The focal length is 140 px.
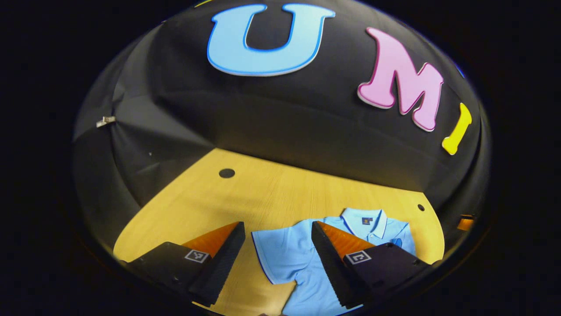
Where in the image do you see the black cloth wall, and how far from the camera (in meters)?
(285, 127), 0.379 meters

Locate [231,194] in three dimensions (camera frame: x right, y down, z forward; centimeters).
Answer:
(-13.1, 10.4, 35.6)

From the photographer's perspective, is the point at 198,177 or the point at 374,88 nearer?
the point at 374,88

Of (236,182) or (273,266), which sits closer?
(273,266)

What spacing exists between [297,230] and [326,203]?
0.142m

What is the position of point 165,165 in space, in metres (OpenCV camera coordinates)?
(-0.486, 0.024, 0.451)

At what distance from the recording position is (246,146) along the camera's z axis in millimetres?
471

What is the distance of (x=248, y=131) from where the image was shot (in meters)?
0.416

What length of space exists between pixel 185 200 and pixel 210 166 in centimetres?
17.3

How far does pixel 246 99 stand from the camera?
1.082 feet

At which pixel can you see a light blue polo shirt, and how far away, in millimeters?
(285, 259), 212 millimeters

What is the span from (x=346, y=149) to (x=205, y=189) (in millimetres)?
433

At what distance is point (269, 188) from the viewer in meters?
0.404

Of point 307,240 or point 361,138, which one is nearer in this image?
point 307,240

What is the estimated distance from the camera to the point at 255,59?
0.779 feet

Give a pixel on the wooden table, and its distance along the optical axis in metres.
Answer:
(263, 193), 0.381 metres

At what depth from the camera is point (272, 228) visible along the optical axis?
28.8 centimetres

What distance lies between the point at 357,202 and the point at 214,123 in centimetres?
55.2

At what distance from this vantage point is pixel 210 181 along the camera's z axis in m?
0.380

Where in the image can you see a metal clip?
[104,121]

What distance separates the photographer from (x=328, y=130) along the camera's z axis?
35.6 centimetres
